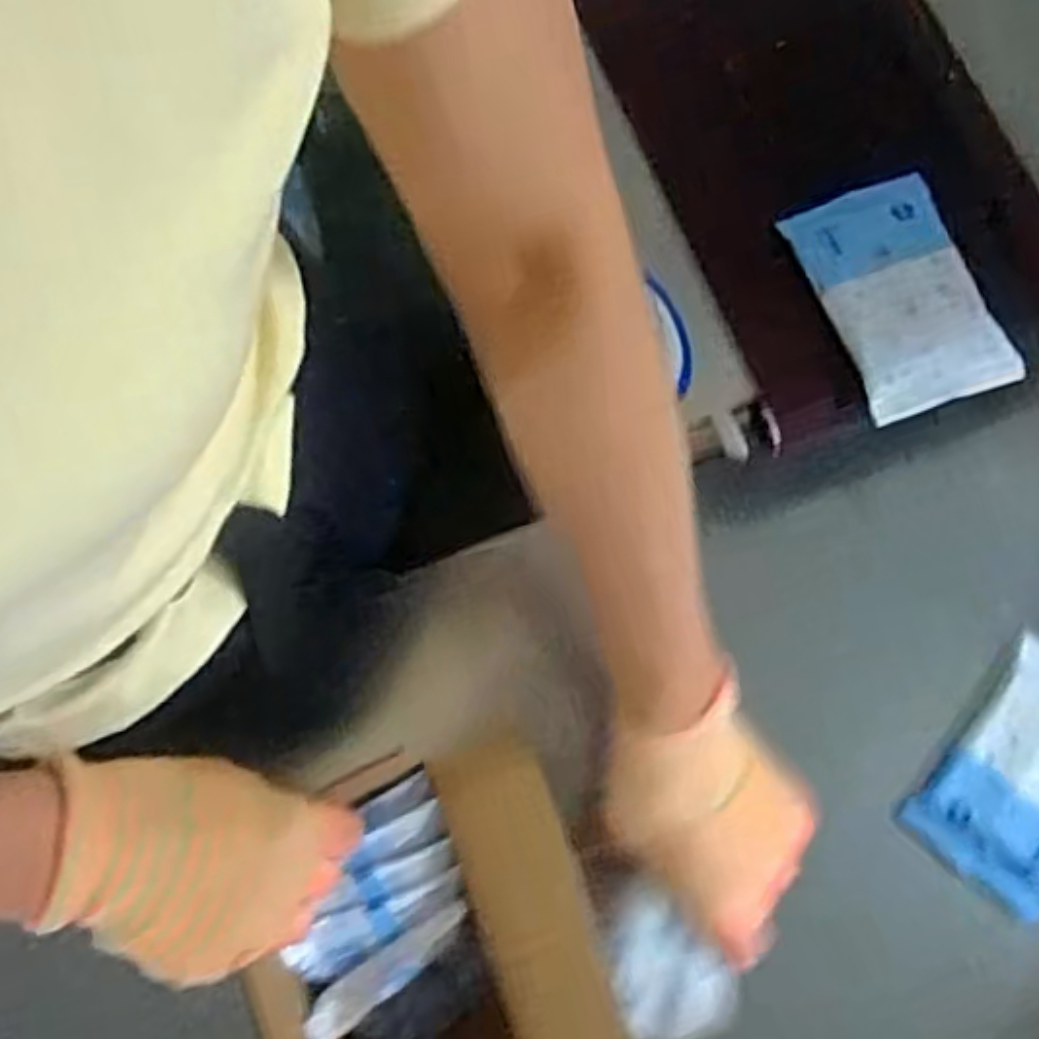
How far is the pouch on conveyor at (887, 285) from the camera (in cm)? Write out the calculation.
Edge pixels: (850, 191), (954, 402)
Real size ≈ 13.0 cm
Size in the image = √((954 − 850)² + (402 − 191)²) = 235 px
Focal length ≈ 1120 px
Depth = focal length × real size / size in the image = 1120 × 13.0 / 235 = 62.0 cm
